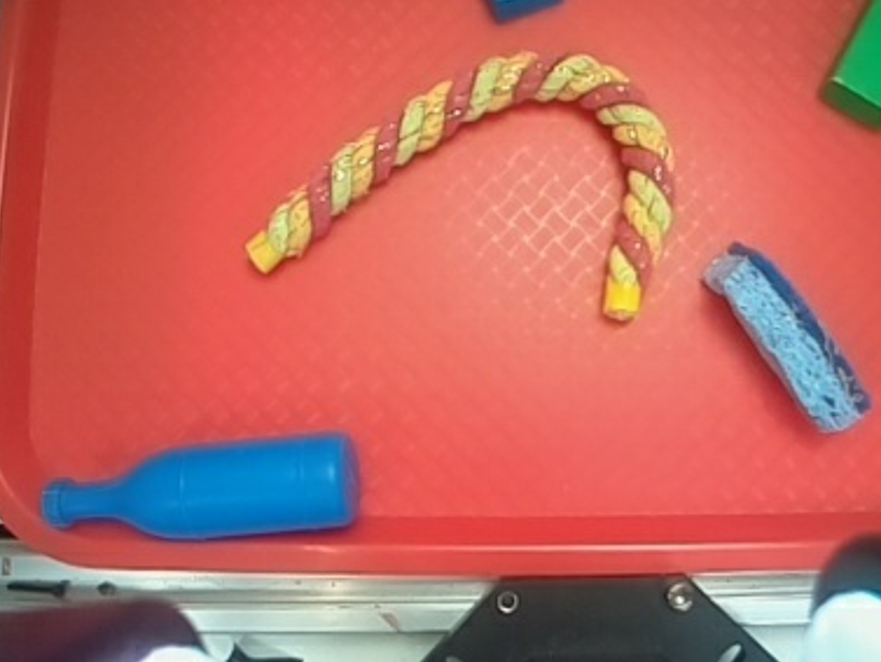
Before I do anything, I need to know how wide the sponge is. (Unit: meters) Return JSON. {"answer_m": 0.022}
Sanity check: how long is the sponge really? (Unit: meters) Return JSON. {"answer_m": 0.074}
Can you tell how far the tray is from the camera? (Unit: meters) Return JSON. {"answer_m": 0.288}
